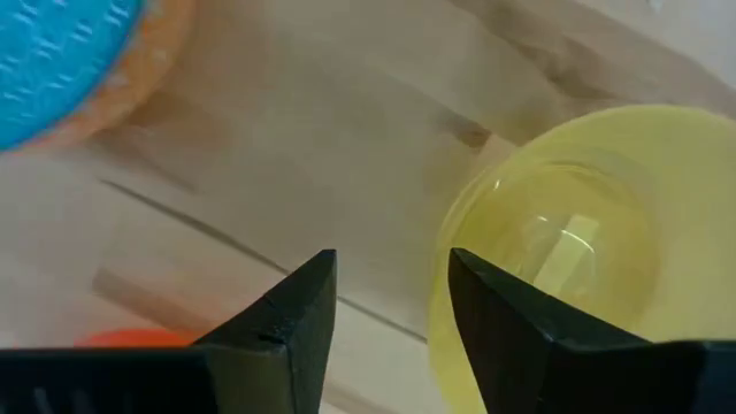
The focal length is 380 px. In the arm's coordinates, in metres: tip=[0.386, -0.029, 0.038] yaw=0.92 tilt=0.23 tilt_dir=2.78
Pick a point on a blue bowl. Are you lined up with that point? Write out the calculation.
Blue bowl: at (64, 36)
Going straight down, the gripper lands at: (398, 238)
Offset right in the picture ≈ -0.081 m
Offset up in the picture ≈ 0.062 m
Picture right, in the arm's axes = (cos(yaw), sin(yaw)) = (cos(0.92), sin(0.92)) = (0.606, 0.796)
Picture up, in the arm's axes = (-sin(yaw), cos(yaw)) = (-0.796, 0.606)
Move = offset right * picture right + offset up * picture up = -0.081 * (0.606, 0.796) + 0.062 * (-0.796, 0.606) = (-0.098, -0.027) m
New position = tip + move = (0.386, -0.029) + (-0.098, -0.027) = (0.288, -0.056) m
Length of the move = sqrt((-0.098)^2 + (-0.027)^2) = 0.102 m
Lined up (within 0.02 m)? 0.102 >= 0.02, so no
